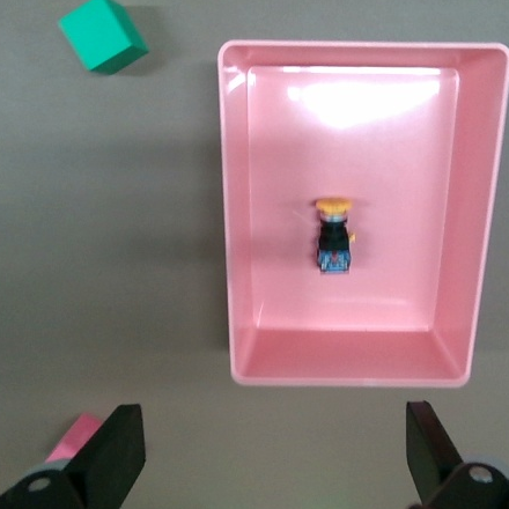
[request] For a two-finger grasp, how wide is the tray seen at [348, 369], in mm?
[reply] Maybe 241 mm.
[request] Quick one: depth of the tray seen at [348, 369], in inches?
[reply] The depth is 18.7 in.
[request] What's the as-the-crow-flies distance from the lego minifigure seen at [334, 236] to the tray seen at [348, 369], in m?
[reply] Straight line: 0.142 m.
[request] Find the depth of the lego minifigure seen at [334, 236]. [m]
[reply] That's 0.483 m.
